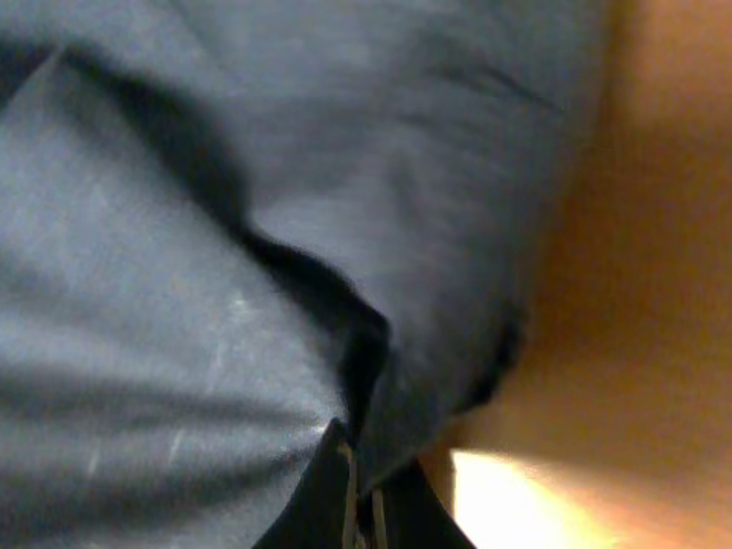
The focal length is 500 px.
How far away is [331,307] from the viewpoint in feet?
0.349

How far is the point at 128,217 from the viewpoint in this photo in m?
0.125

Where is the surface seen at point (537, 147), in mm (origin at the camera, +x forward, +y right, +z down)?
(86, 30, -22)

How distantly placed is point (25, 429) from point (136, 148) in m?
0.093

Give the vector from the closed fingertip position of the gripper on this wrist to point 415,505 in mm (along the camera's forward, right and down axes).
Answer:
(-31, 7, -5)

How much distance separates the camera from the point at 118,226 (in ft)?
0.417

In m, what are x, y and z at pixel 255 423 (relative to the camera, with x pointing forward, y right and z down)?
(0.117, -0.026, 0.035)

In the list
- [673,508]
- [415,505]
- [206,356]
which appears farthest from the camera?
[206,356]

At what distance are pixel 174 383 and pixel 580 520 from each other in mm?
97

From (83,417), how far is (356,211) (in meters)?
0.101

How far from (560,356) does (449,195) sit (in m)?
0.036

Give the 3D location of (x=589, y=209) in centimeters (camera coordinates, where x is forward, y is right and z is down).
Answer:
(8.2, 3.7, -1.1)

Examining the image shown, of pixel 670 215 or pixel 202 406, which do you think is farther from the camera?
pixel 202 406

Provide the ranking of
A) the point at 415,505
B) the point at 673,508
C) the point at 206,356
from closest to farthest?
the point at 415,505 < the point at 673,508 < the point at 206,356

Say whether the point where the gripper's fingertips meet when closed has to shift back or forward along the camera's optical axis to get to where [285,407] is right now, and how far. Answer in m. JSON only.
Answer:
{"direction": "forward", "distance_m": 0.018}

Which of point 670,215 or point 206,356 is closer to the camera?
point 670,215

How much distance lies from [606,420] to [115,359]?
0.389 ft

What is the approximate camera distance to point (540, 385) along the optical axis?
91 mm

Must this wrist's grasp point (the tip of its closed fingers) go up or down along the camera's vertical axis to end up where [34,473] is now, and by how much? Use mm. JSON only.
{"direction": "down", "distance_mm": 26}

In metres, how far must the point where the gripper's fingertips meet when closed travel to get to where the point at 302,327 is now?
0.030

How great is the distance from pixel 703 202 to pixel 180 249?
10.7cm

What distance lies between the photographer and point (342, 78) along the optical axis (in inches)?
3.93

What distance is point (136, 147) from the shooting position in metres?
0.123

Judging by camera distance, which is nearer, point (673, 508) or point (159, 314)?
point (673, 508)

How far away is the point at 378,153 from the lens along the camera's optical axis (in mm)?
100

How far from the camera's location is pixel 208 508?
0.413 feet

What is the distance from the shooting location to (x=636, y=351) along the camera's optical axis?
84 mm
